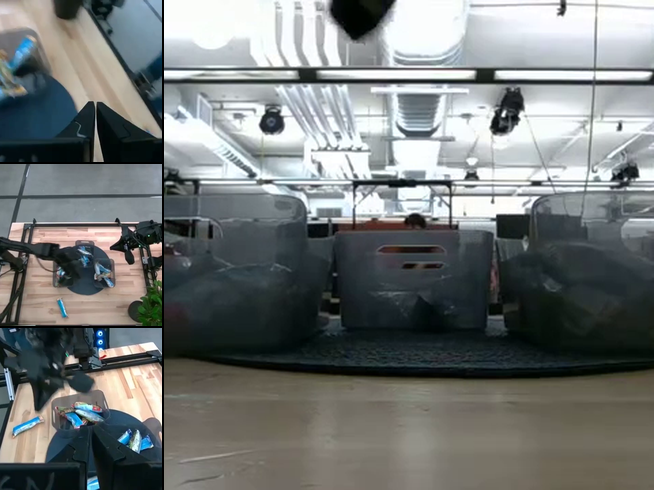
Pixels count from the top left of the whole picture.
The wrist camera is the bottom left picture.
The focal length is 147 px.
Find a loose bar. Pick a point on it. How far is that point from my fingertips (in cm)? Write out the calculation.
Where the fingertips would meet: at (93, 433), depth ~ 10.9 cm
Loose bar: at (27, 425), depth ~ 57.0 cm
Forward = object depth - fingertip depth = 57.0 - 10.9 = 46.1 cm
Right of the fingertips ~ -20.9 cm
Down from the fingertips ~ 5.1 cm
Straight-line distance = sqrt(forward**2 + right**2 + down**2) = sqrt(46.1**2 + (-20.9)**2 + 5.1**2) = 50.9 cm
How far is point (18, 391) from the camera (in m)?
0.733
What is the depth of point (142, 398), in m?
0.598
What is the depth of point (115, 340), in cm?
251.0
